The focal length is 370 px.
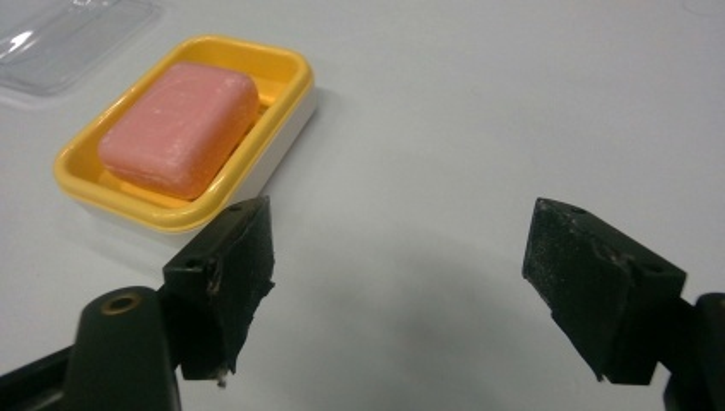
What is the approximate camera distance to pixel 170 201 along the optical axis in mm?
183

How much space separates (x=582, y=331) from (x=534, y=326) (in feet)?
0.315

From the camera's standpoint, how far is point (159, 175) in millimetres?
174

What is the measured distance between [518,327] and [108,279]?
0.649 ft

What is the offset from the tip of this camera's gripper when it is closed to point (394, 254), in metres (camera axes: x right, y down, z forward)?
(0.007, 0.018, 0.074)

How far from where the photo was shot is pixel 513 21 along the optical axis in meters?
0.298

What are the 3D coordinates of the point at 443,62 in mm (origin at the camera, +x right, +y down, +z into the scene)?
(60, -104, 271)

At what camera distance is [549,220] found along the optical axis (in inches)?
3.50

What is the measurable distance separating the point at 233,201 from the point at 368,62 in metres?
0.156

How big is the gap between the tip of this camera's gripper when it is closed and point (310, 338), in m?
0.081

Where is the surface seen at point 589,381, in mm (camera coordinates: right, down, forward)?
(93, 72, 151)

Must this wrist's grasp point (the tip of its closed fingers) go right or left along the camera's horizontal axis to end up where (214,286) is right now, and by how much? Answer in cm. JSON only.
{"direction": "left", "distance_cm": 3.6}

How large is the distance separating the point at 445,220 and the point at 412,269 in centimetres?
3.4

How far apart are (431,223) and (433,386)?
0.078 metres

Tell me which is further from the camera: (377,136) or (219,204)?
(377,136)

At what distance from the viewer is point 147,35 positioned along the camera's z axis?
305mm

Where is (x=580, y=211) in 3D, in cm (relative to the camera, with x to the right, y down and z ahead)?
(5.2, 0.2, 8.7)

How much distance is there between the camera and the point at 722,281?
0.567 ft

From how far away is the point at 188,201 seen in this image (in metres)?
0.184

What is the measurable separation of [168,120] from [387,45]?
0.173 metres

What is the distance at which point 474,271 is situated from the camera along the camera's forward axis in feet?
0.590

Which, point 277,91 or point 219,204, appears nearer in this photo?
point 219,204

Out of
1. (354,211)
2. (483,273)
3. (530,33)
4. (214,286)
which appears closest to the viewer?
(214,286)

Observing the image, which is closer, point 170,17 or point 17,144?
point 17,144

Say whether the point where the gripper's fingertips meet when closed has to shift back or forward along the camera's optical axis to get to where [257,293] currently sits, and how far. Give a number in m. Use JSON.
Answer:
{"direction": "back", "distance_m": 0.025}

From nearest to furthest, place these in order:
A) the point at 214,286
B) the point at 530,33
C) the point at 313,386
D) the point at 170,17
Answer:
the point at 214,286 → the point at 313,386 → the point at 530,33 → the point at 170,17

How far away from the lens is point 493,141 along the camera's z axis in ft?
0.744
